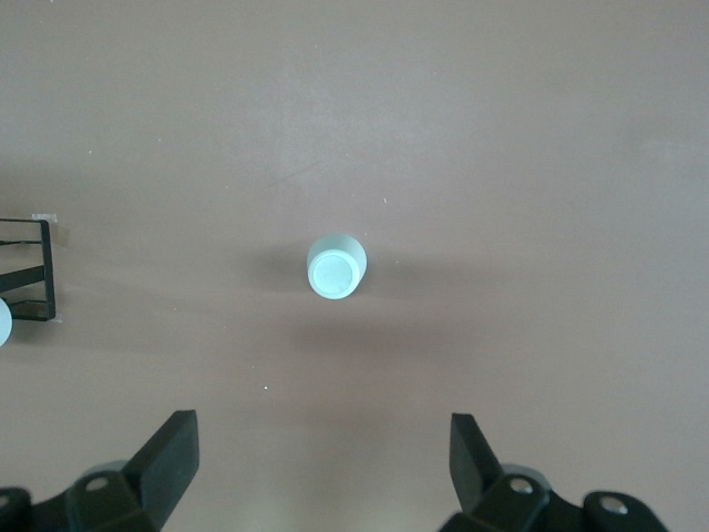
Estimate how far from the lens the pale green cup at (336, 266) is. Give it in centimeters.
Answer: That's 46.2 centimeters.
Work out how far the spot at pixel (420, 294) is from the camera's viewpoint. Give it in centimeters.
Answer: I'd say 55.9 centimeters.
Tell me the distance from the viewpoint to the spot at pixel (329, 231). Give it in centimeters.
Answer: Maybe 54.4 centimeters.
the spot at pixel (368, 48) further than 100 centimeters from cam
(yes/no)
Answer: No
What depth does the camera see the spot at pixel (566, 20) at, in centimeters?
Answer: 49.9 centimeters from the camera.
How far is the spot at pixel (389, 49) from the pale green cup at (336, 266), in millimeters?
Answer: ~268 millimeters
